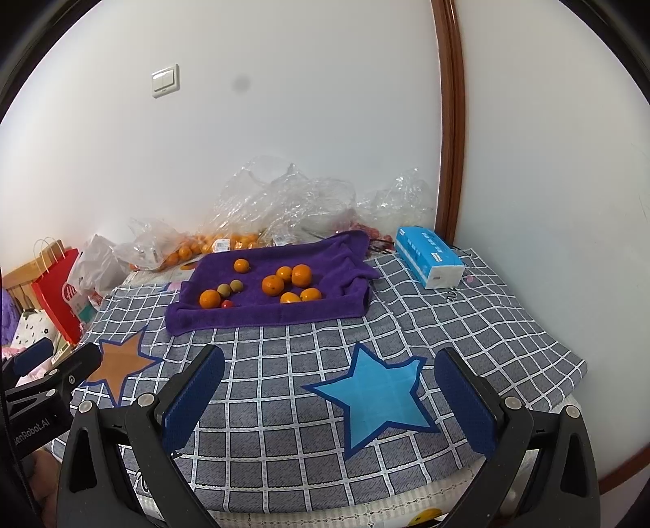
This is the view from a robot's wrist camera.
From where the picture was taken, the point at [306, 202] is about 538 millimeters away.
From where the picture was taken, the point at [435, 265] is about 421 millimeters away.
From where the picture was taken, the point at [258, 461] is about 212 millimeters away.
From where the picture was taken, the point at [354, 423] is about 254 millimeters away.
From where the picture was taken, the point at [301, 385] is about 299 millimeters away.
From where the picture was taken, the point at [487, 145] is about 474 millimeters away.
